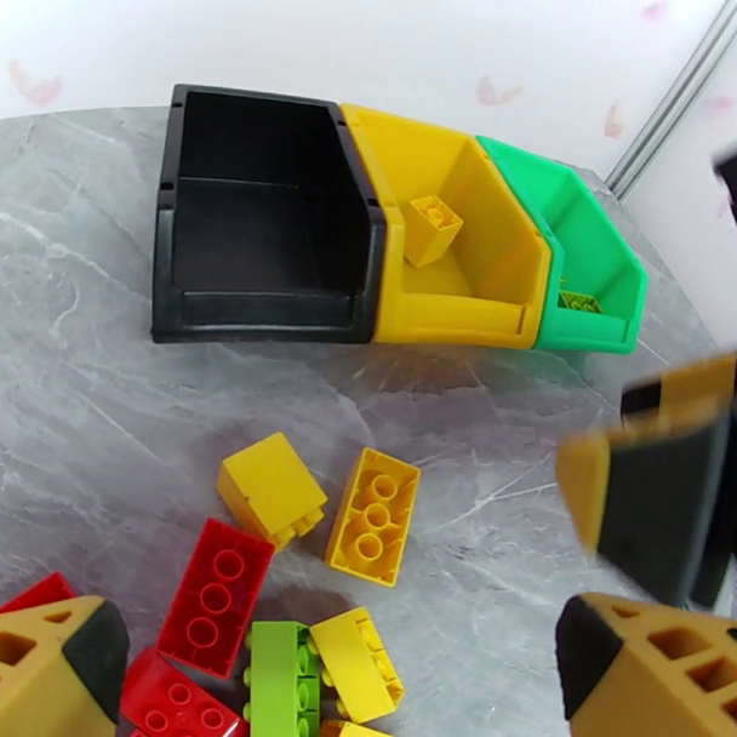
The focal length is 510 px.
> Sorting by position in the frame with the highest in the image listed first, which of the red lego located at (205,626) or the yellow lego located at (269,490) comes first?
the yellow lego
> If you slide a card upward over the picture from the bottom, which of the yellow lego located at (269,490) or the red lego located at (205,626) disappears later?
the yellow lego
